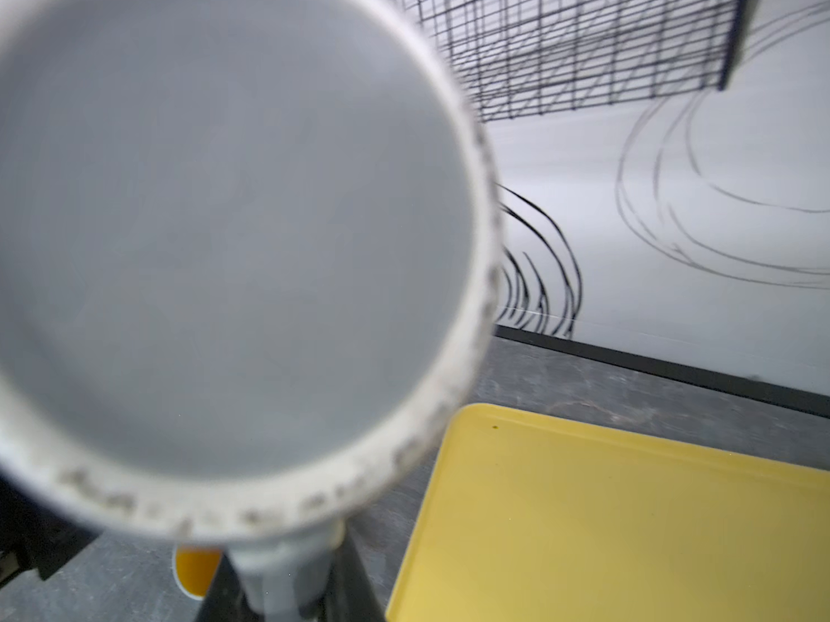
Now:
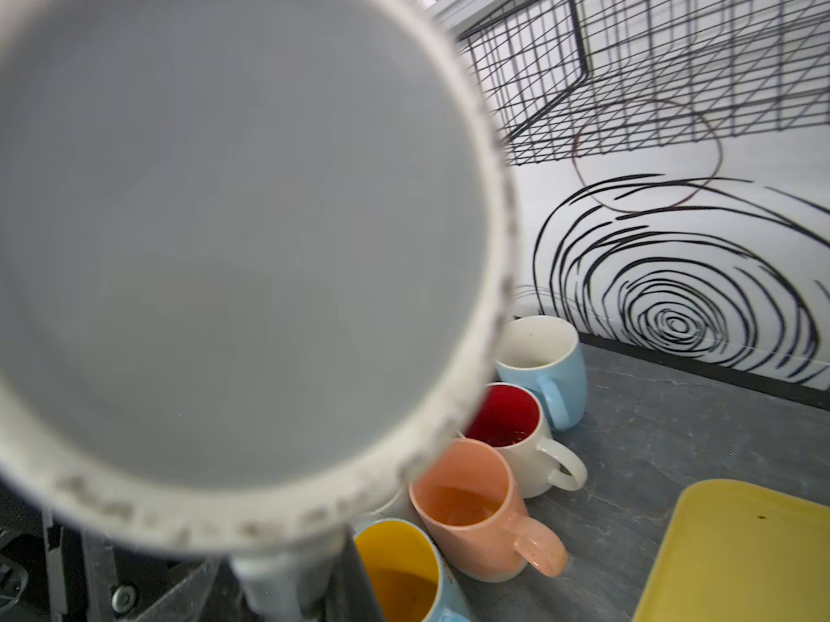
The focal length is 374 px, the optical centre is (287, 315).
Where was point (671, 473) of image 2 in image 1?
hidden
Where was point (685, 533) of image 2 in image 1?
[452, 448]
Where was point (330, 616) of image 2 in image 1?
on the gripper
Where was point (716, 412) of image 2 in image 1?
hidden
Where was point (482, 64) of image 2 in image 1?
hidden
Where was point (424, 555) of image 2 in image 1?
hidden
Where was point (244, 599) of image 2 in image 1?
on the gripper
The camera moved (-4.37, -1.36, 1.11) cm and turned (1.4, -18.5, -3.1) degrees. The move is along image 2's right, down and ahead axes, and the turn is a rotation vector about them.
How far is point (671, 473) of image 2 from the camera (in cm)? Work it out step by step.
Same point in image 1: hidden, so can't triangulate
Depth: about 34.0 cm
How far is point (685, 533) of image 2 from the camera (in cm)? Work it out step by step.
Same point in image 1: (452, 448)
Lens distortion: small, but non-square pixels can throw off triangulation
Depth: about 30.1 cm
